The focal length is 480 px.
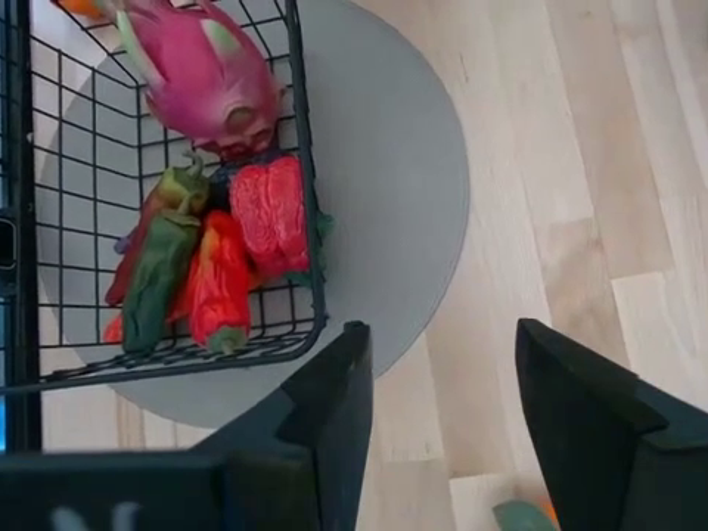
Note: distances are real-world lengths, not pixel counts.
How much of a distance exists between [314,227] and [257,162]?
129 mm

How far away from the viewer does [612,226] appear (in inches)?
13.30

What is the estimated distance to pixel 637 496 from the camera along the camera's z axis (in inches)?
2.28

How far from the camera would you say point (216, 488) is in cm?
3.6

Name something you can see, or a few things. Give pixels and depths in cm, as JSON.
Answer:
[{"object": "grey round mat", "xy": [413, 192], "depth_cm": 37.6}]

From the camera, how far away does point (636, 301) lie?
0.327m

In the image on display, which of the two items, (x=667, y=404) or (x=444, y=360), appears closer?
(x=667, y=404)

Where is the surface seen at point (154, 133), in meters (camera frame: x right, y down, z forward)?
(-0.175, -0.117, 0.436)

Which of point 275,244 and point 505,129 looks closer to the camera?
point 275,244

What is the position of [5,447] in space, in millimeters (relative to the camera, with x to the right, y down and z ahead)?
(-287, 150, 417)

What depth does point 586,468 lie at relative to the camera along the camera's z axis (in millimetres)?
71

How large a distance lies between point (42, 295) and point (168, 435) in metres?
0.174

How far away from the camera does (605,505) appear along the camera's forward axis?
0.216ft

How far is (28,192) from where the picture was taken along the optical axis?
0.457 meters

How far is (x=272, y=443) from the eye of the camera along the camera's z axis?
5.8 cm

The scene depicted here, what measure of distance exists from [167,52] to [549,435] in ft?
1.086

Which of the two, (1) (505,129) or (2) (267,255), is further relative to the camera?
(1) (505,129)

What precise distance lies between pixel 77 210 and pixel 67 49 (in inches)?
6.40
